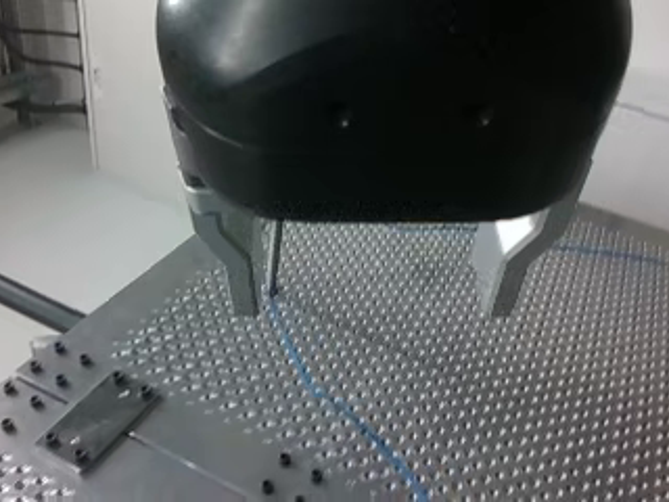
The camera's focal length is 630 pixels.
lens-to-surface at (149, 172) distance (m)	2.0
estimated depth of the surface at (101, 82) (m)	1.9
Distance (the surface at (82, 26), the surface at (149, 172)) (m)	0.5
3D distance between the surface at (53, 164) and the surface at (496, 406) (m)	1.9
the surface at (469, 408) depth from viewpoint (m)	0.6
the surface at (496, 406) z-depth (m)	0.6
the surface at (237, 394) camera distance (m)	0.6
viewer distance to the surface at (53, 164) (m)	2.2
